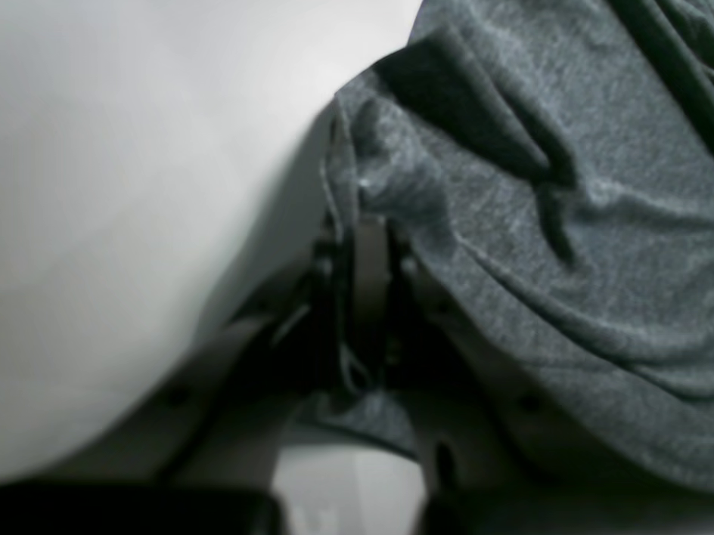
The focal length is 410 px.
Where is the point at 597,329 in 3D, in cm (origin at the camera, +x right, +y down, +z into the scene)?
(12.1, 3.1, 20.7)

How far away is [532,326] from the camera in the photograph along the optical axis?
0.194 metres

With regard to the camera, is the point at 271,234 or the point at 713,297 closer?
the point at 271,234

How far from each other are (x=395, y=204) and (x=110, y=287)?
0.358 feet

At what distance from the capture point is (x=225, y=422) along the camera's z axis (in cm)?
6.1

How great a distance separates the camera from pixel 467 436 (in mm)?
66

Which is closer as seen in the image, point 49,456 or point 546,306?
point 49,456

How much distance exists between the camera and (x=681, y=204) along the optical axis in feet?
0.815

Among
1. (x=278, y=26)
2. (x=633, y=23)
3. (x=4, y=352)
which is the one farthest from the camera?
(x=633, y=23)

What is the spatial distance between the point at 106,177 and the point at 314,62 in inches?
3.79

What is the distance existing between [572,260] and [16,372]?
0.237 m

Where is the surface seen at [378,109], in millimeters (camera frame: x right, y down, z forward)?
(9, -67, 173)

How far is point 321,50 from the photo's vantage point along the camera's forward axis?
17.9 cm

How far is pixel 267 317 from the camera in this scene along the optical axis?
0.080 metres

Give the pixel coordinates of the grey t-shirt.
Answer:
(677, 243)

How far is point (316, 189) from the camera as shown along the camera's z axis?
17.5 cm

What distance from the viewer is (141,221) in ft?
0.492

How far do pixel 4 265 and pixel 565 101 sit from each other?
0.264 metres
